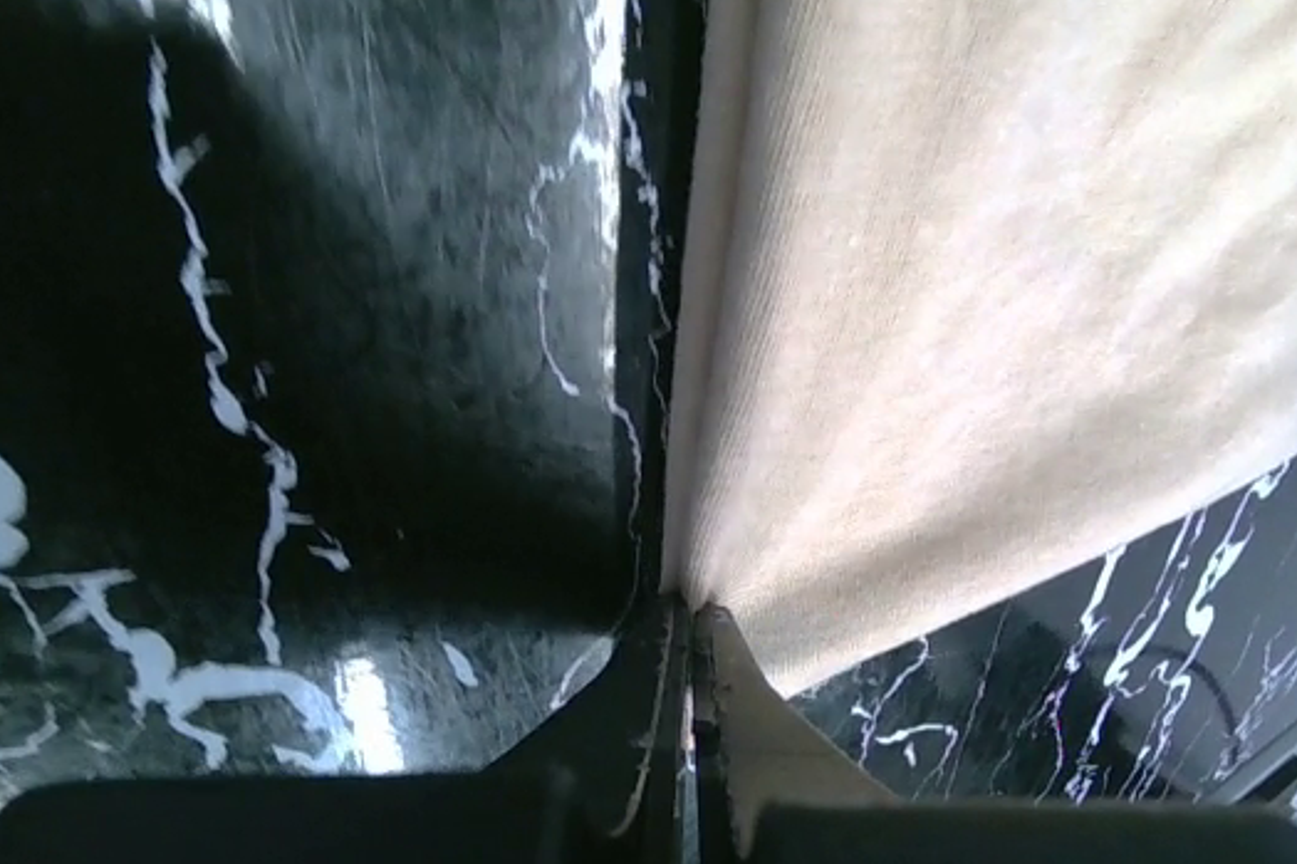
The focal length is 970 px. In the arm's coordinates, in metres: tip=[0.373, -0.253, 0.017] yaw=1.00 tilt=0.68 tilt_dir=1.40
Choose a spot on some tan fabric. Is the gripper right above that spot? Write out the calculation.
Tan fabric: at (1072, 181)
Going straight down, the gripper lands at: (670, 606)
Error right in the image ≈ 0.073 m
Error up in the image ≈ 0.056 m
Image right, in the arm's axes = (cos(yaw), sin(yaw)) = (cos(1.00), sin(1.00)) = (0.540, 0.841)
Image up, in the arm's axes = (-sin(yaw), cos(yaw)) = (-0.841, 0.540)
Move = error right · image right + error up · image up = 0.073 · (0.540, 0.841) + 0.056 · (-0.841, 0.540) = (-0.008, 0.092) m
New position = tip + move = (0.373, -0.253) + (-0.008, 0.092) = (0.365, -0.161) m
Distance to move = √((-0.008)² + 0.092²) = 0.092 m
Lined up (within 0.02 m)? 0.092 ≥ 0.02, so no
